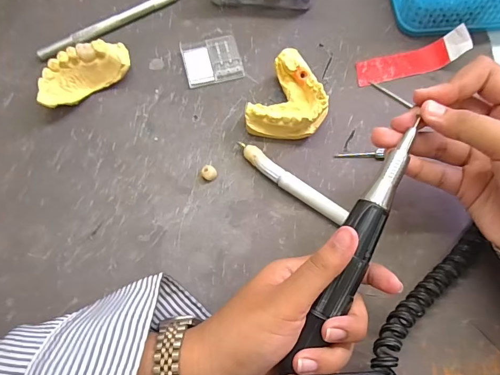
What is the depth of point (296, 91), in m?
0.273
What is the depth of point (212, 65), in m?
0.296
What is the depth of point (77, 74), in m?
0.270
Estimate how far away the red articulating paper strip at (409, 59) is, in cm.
29.8
